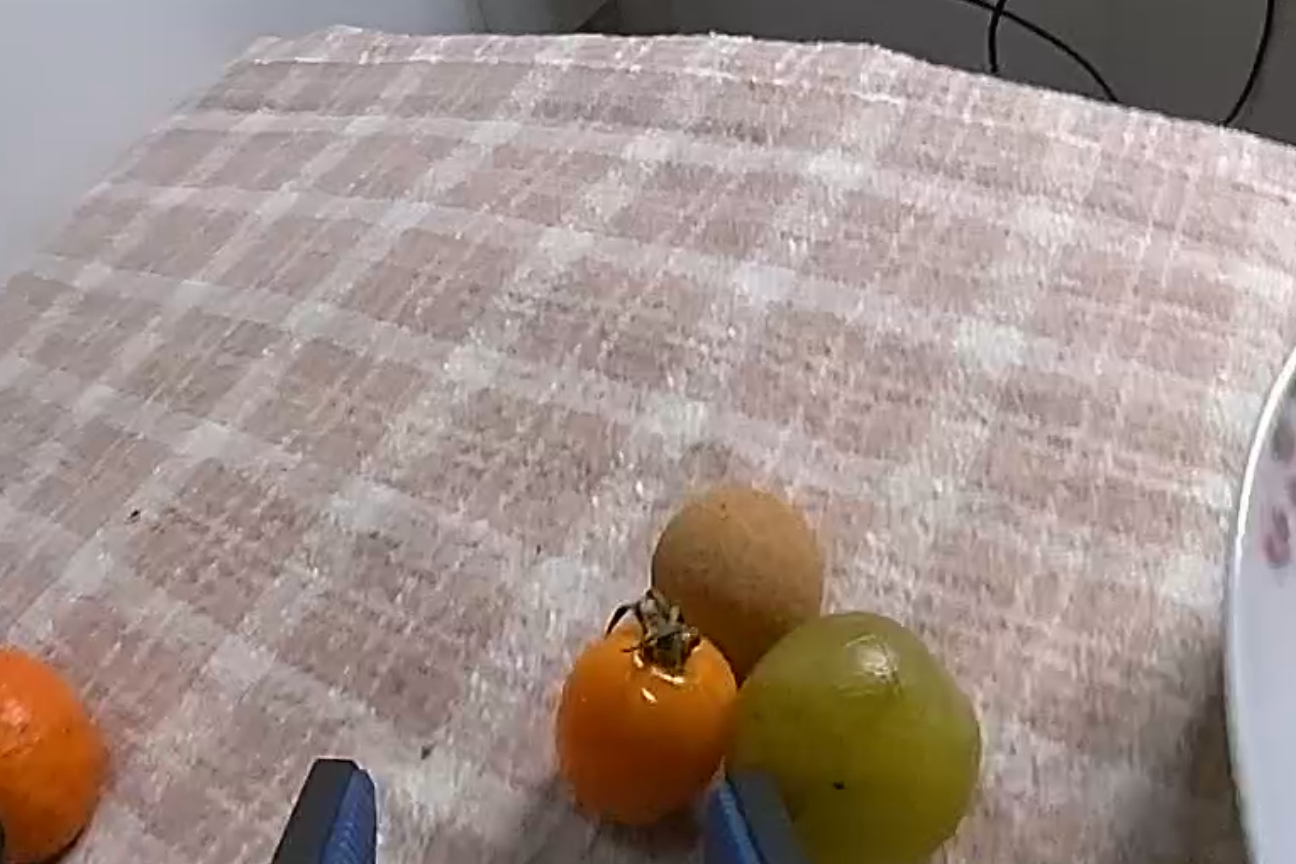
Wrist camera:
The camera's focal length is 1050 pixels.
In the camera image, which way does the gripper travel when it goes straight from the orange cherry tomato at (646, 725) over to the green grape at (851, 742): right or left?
right
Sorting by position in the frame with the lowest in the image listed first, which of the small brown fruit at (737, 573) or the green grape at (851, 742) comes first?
the green grape
